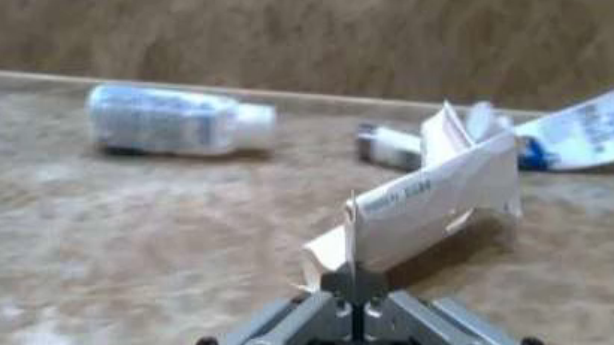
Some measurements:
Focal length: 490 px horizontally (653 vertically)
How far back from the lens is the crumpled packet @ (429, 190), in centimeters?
26.3 cm from the camera.
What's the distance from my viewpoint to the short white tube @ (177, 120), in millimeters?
361 mm, roughly.
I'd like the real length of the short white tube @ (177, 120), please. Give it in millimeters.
Maybe 136 mm.
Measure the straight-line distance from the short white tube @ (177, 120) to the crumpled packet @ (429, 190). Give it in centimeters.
Approximately 19.6 cm.
